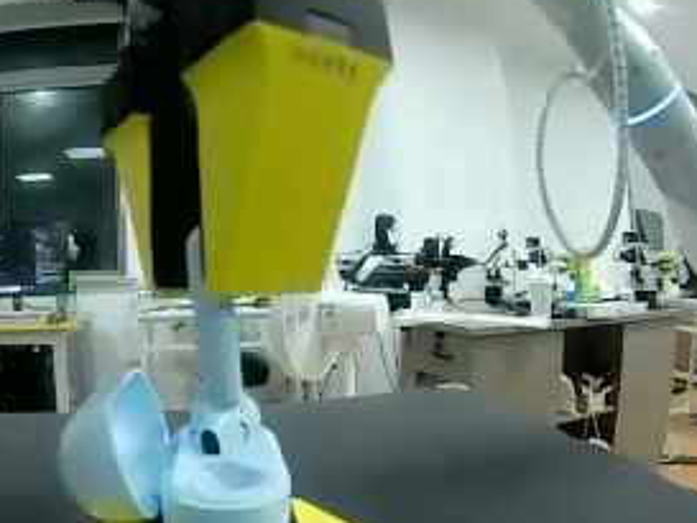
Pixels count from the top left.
Input: What distance separates the white earbud at column 218, row 348 from the camera?
Output: 0.09 m.
Input: What distance separates pixel column 488, row 121 from the camera?
Output: 2.99 m.
Input: What distance separates pixel column 539, row 258 from the camera?
Output: 2.53 m.
